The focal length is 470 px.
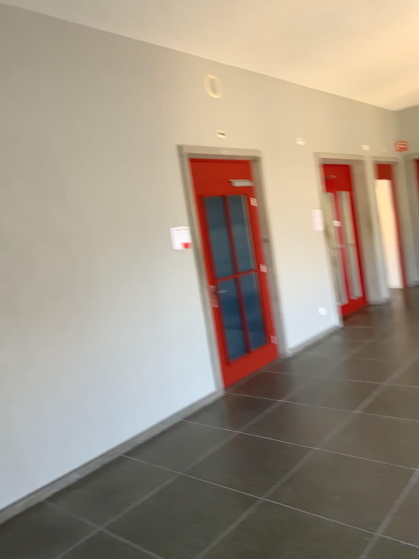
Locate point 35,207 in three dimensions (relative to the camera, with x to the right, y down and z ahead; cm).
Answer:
(-121, -46, 325)

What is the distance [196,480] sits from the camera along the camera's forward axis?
306 cm

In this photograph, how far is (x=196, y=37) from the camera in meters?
4.22

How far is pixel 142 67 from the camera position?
4.09m

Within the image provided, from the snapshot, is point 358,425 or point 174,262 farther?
point 174,262

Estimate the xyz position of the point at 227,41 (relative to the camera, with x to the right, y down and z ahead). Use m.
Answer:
(0.17, -2.19, 4.40)

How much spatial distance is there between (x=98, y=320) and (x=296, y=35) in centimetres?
313

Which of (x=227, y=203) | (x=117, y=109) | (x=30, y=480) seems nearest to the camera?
(x=30, y=480)

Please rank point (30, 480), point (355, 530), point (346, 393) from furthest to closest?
1. point (346, 393)
2. point (30, 480)
3. point (355, 530)

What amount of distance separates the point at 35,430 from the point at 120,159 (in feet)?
7.10

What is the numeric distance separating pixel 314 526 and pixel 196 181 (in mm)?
3158

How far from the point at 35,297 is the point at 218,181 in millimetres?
2377

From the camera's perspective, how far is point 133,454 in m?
3.58

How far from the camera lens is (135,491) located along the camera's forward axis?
120 inches

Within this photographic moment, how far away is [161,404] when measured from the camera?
4.03 m

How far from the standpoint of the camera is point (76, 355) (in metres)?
3.42

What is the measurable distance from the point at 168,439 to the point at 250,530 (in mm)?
1412

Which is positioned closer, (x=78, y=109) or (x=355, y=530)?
(x=355, y=530)

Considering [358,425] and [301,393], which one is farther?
[301,393]

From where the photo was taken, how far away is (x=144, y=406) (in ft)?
12.7

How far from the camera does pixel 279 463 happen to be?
10.2 feet

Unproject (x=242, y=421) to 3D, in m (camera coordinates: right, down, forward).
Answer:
(0.28, 1.24, 3.90)

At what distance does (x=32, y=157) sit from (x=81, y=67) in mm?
883
